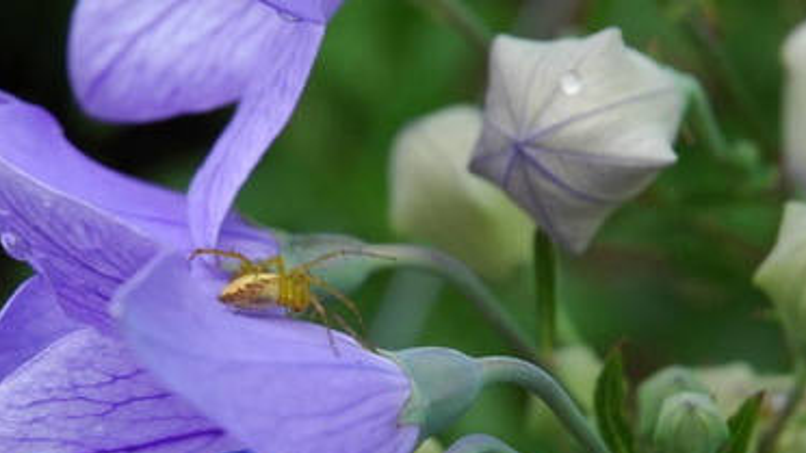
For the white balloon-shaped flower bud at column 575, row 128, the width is 0.8 inches.
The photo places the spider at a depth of 9.6 inches.
